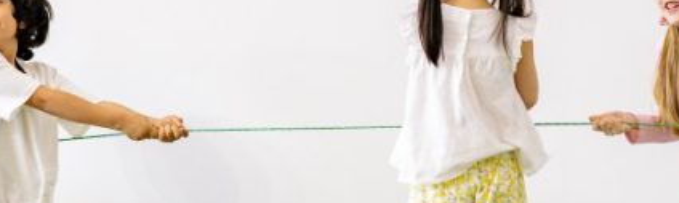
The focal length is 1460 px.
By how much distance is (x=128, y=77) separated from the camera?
4196 mm

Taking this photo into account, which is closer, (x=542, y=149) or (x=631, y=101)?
(x=542, y=149)

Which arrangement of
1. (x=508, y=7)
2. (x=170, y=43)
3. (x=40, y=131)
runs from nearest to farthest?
(x=508, y=7) < (x=40, y=131) < (x=170, y=43)

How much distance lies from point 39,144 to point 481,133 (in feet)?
3.79

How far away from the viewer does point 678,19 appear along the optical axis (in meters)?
3.13

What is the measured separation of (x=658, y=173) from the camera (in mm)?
3995

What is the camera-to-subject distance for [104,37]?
4.21 m

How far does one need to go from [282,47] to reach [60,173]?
0.75m

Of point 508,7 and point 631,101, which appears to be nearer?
point 508,7

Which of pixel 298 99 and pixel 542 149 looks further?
pixel 298 99

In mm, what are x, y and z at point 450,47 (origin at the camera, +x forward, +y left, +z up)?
(2921, -223, 109)

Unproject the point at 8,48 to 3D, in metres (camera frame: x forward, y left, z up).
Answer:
(3.54, 0.79, 0.13)

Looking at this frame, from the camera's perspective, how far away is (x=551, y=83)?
3.98 m

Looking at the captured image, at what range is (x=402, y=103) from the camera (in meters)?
4.02

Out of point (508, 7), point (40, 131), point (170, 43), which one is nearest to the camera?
point (508, 7)

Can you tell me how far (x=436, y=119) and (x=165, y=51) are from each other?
1428 millimetres

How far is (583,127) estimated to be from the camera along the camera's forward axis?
13.1 feet

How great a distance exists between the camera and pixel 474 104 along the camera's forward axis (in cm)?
292

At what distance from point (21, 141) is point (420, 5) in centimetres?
110

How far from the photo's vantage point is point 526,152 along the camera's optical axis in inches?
117

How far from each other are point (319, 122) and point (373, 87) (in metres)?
0.18

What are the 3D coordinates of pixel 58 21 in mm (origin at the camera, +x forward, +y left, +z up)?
(4225, 801, 229)

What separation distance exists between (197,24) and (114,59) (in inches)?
10.4
